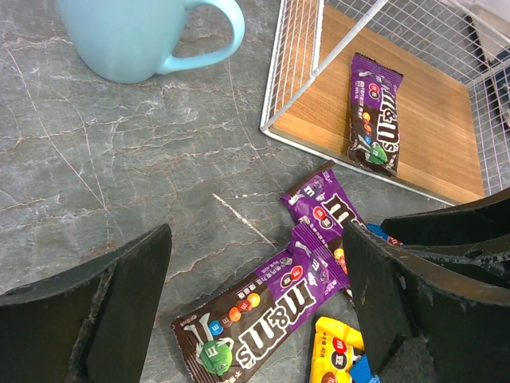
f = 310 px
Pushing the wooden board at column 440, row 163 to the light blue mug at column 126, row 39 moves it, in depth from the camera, closer
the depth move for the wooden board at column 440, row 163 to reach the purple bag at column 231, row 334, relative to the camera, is closer
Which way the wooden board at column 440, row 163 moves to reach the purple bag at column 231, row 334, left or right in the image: left.
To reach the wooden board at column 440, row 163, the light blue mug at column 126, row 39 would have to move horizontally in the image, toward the right.
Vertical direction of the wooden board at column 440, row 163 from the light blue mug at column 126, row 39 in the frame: down
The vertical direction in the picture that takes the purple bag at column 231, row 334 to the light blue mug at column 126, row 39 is up.
